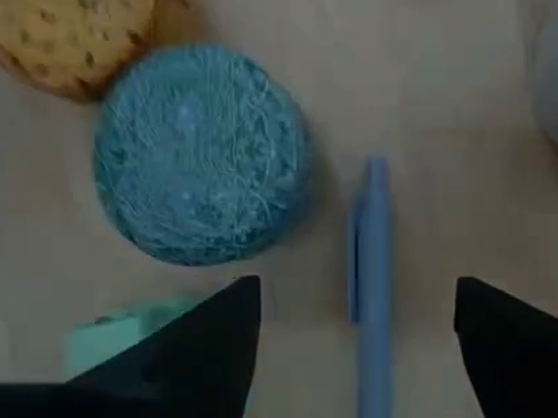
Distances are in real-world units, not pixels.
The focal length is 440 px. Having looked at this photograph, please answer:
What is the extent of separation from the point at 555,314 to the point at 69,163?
183 millimetres

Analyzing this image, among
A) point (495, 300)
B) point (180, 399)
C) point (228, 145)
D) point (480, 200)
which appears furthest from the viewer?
point (480, 200)

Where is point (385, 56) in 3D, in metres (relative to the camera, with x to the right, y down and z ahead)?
(0.036, -0.052, 0.148)

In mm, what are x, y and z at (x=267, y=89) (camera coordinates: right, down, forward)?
(-3, -30, 112)

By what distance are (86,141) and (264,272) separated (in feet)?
0.281

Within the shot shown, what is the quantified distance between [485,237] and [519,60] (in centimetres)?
5.9

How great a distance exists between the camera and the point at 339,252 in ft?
0.498

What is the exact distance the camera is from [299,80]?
6.09 inches

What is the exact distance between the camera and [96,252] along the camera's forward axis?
0.173m

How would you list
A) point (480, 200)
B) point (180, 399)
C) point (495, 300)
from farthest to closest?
point (480, 200)
point (495, 300)
point (180, 399)

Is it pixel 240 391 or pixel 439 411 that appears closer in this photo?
pixel 240 391

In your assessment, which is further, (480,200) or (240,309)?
(480,200)

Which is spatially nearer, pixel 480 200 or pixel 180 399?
pixel 180 399

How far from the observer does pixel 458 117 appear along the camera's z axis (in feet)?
0.467

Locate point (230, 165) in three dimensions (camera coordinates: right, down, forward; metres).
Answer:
(-0.012, -0.011, 0.111)

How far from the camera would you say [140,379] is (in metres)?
0.059

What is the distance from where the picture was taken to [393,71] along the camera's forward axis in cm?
14.7

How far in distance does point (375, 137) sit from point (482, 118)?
0.035 meters

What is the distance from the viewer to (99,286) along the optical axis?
173 millimetres

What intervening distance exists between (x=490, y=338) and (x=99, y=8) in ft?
0.424

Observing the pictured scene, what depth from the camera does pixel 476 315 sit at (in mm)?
89

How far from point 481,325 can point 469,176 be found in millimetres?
69

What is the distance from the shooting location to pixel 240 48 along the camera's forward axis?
0.524ft
